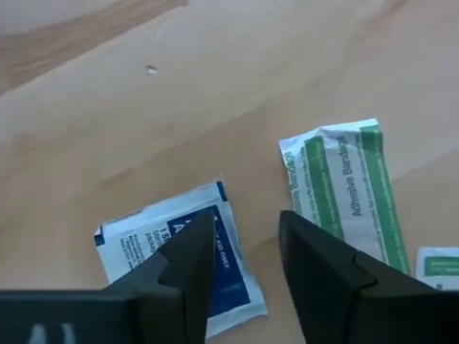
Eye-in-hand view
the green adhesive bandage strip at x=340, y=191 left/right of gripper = right
